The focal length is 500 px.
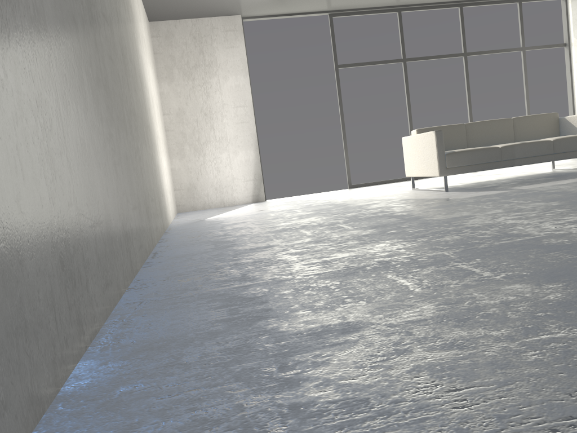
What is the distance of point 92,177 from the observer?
1.75m

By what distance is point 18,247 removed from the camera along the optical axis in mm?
982

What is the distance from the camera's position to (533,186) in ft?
13.8

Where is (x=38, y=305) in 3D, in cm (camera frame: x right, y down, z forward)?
(-52, 19, 104)

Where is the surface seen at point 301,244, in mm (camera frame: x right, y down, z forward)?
(69, 152, 2716)

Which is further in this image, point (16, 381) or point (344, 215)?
point (344, 215)

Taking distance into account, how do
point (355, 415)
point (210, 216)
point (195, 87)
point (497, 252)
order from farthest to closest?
point (195, 87) → point (210, 216) → point (497, 252) → point (355, 415)

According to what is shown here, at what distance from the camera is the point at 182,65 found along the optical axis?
258 inches

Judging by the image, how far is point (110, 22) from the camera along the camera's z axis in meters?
2.79

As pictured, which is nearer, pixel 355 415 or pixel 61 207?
pixel 355 415

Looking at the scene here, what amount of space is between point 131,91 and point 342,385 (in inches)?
112

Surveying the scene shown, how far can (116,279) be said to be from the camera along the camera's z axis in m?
1.92

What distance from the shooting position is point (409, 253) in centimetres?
211

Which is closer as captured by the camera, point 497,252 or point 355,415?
point 355,415

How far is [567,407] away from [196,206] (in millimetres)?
6199

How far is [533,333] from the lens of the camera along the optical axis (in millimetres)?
1082

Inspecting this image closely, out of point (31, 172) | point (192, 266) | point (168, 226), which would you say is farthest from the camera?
point (168, 226)

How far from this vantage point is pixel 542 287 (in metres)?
1.40

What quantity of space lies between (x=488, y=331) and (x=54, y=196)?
1096 millimetres

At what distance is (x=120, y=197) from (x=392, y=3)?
19.5 ft

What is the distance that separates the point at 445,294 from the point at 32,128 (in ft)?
3.86

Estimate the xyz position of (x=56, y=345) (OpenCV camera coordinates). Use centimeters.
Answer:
(-52, 29, 112)

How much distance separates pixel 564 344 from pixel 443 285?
56 cm
